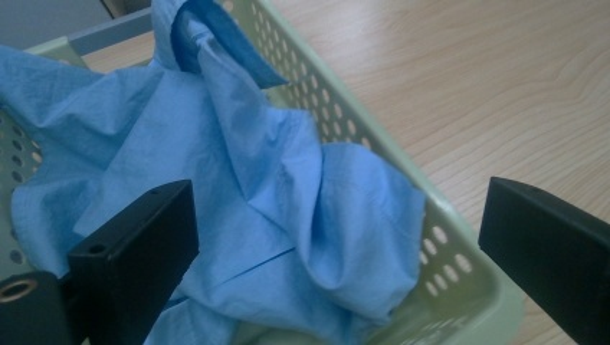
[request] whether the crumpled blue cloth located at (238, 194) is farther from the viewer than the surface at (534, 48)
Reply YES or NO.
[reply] NO
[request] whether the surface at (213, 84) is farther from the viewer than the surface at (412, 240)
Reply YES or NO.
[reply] YES
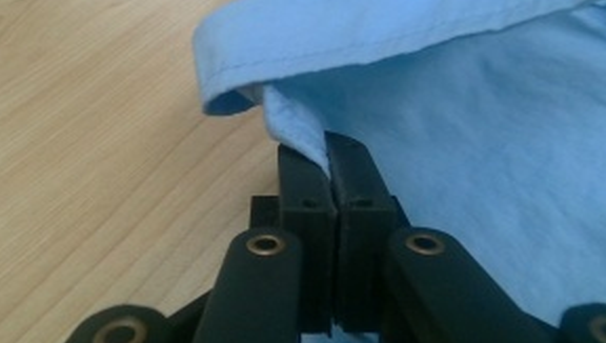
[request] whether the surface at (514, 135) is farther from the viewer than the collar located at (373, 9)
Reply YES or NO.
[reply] YES
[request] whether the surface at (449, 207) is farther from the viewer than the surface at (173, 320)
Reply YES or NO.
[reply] YES
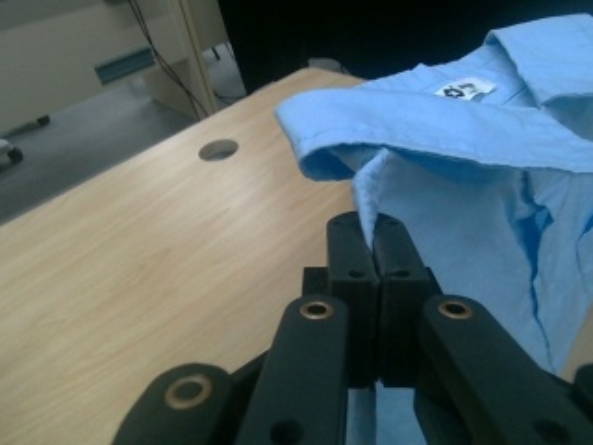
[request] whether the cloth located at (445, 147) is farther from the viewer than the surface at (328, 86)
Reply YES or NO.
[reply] NO
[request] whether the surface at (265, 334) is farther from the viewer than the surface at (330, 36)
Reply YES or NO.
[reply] NO
